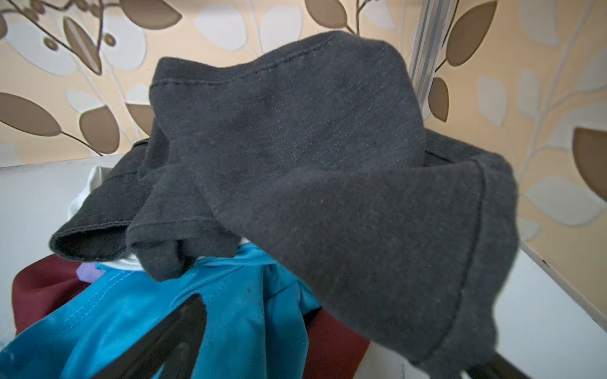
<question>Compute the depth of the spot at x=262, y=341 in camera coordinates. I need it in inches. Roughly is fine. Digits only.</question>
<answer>5</answer>
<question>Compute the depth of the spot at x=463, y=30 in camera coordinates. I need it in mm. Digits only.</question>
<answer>346</answer>
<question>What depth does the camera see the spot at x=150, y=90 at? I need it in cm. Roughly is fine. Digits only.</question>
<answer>13</answer>
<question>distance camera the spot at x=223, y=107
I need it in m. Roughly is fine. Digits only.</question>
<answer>0.13</answer>
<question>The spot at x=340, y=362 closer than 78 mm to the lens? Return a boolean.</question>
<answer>false</answer>
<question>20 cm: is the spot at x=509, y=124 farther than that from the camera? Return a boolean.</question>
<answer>true</answer>
